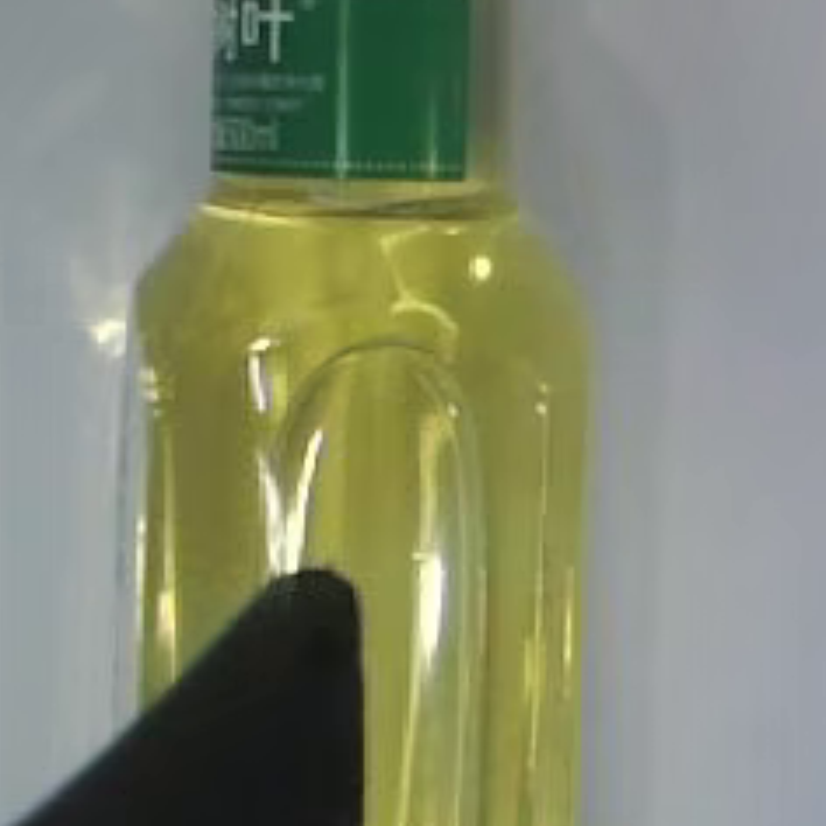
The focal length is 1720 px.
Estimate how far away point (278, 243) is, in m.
0.221
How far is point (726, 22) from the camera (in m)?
0.283
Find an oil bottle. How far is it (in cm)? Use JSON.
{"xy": [355, 505], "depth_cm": 23.2}
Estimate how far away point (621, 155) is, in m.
0.280
